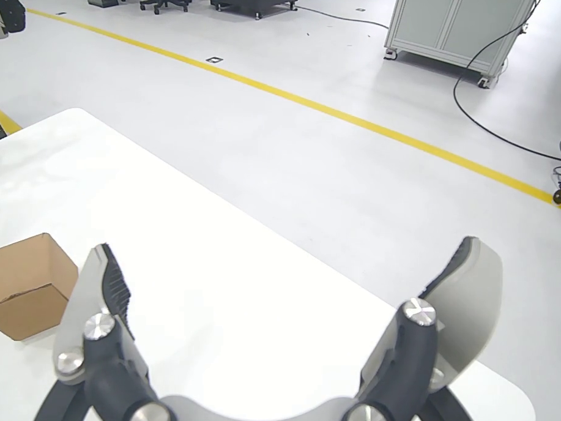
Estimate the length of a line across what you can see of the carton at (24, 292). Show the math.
Physical span: about 11.3 cm
Endpoints: (8, 244), (39, 333)
Span in pixels = sqrt((39 - 8)^2 + (333 - 244)^2) = 94 px
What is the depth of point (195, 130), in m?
1.725
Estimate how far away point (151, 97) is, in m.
1.941
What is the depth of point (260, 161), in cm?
157.2
